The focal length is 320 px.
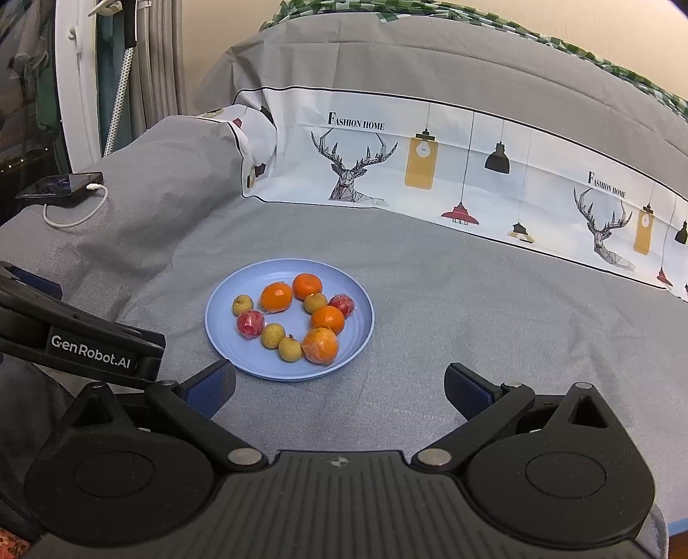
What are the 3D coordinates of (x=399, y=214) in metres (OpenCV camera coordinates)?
(0.114, -0.147, 0.624)

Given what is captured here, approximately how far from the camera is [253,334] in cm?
35.6

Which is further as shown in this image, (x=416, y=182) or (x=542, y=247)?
(x=416, y=182)

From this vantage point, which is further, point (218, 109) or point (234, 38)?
point (234, 38)

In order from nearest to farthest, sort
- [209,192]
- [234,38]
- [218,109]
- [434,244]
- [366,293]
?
[366,293], [209,192], [434,244], [218,109], [234,38]

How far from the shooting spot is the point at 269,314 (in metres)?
0.398

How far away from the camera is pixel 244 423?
286 mm

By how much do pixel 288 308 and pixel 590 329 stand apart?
18.57 inches

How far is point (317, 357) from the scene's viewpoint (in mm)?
333

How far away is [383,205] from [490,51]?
45.2 cm

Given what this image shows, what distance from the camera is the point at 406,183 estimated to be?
679 mm

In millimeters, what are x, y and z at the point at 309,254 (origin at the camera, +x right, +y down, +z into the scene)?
(-52, -54, 511)

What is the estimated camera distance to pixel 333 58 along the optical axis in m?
0.603

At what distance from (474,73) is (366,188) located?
37.4cm

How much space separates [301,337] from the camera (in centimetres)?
37.4

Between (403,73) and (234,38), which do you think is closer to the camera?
(403,73)

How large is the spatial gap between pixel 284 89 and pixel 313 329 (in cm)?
60.4

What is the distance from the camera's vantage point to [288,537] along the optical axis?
0.121 feet

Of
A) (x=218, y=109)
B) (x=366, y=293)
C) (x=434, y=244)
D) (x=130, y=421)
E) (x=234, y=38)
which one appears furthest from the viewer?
(x=234, y=38)

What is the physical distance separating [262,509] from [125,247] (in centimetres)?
42.5

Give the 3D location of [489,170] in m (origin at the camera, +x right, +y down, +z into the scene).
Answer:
(0.325, -0.260, 0.623)

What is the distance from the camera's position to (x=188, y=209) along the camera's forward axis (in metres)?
0.469

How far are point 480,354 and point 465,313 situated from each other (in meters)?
0.076
